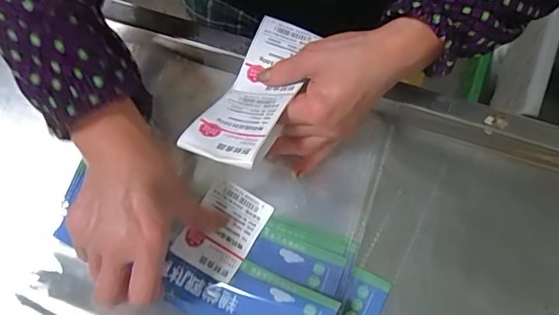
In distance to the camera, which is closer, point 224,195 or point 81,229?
point 81,229

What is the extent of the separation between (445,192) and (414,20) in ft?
0.537

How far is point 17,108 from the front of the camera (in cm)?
44.2

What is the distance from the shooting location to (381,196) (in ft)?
1.377

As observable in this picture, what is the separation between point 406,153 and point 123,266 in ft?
0.856

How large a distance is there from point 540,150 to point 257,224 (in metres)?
0.259

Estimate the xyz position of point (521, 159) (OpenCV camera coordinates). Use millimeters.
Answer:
(224, 2, 431)

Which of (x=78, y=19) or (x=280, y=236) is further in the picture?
(x=280, y=236)

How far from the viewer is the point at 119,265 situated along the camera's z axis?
0.333 meters

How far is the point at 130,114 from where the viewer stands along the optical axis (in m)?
0.331

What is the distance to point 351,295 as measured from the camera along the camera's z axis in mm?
402

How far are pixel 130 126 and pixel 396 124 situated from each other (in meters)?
0.239

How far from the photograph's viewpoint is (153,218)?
332mm

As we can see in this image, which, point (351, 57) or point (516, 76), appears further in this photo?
point (516, 76)

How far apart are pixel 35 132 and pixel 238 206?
20.6 centimetres

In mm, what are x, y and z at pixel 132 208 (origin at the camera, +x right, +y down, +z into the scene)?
(-104, 36, 329)

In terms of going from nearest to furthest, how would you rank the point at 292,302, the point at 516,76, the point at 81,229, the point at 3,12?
the point at 3,12 < the point at 81,229 < the point at 292,302 < the point at 516,76

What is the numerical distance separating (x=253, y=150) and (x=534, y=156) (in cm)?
26.2

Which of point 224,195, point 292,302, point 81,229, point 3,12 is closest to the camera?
point 3,12

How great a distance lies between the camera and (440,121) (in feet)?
1.418

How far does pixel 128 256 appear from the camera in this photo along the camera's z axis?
33.1 cm

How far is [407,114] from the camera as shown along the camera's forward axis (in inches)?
17.18

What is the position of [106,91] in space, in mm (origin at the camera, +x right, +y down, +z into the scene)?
(-118, -45, 318)
